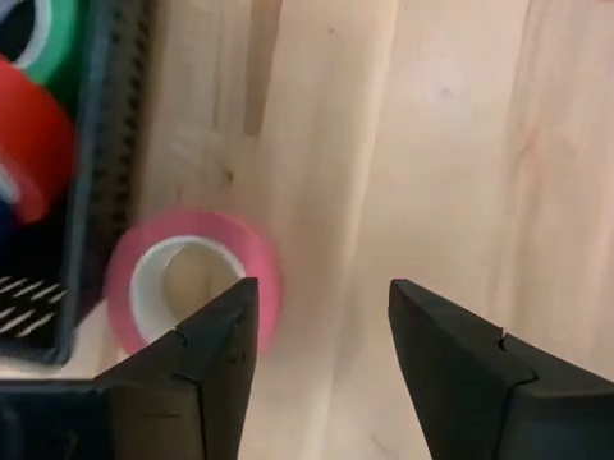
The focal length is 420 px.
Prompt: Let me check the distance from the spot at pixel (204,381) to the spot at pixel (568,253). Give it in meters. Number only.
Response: 0.150

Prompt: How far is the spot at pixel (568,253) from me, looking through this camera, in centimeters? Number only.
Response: 15.8

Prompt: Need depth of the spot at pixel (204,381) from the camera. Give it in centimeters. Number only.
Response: 6.0

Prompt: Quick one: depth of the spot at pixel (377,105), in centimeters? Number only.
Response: 16.0

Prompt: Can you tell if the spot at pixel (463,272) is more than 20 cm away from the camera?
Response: Nope.

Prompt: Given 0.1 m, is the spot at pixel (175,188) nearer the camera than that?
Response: Nope.

